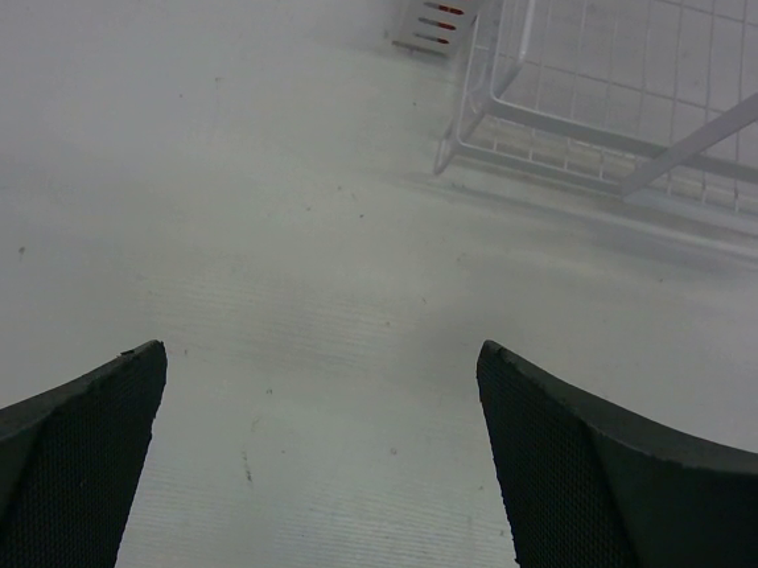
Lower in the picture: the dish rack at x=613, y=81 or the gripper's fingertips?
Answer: The gripper's fingertips
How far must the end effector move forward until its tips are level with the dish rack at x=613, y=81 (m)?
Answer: ~0.329 m
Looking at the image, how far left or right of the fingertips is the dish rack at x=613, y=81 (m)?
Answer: Right 0.233 m
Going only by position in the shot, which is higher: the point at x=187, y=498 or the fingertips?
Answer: The fingertips
